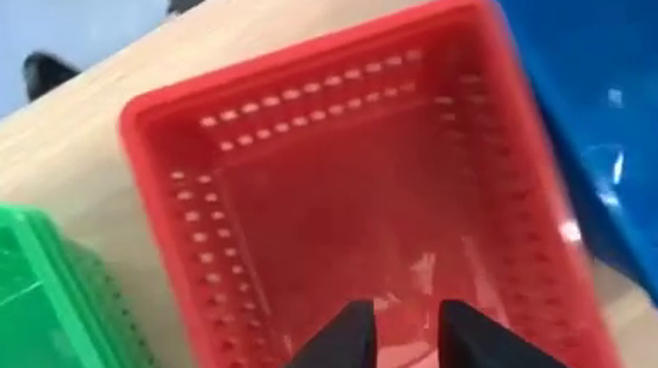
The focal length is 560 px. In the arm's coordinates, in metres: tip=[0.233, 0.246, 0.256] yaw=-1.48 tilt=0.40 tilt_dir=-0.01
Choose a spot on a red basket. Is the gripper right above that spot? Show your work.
Red basket: pixel (378, 210)
Spot straight below the gripper: (377, 292)
Gap right in the picture ≈ 0.000 m
Gap up in the picture ≈ 0.033 m
Picture right, in the arm's axes = (cos(yaw), sin(yaw)) = (cos(-1.48), sin(-1.48)) = (0.091, -0.996)
Picture up, in the arm's axes = (-sin(yaw), cos(yaw)) = (0.996, 0.091)
Move = gap right × picture right + gap up × picture up = 0.000 × (0.091, -0.996) + 0.033 × (0.996, 0.091) = (0.033, 0.003) m
New position = tip + move = (0.233, 0.246) + (0.033, 0.003) = (0.266, 0.249) m
Length of the move = √(0.033² + 0.003²) = 0.033 m
Lined up (within 0.02 m)? 0.033 ≥ 0.02, so no
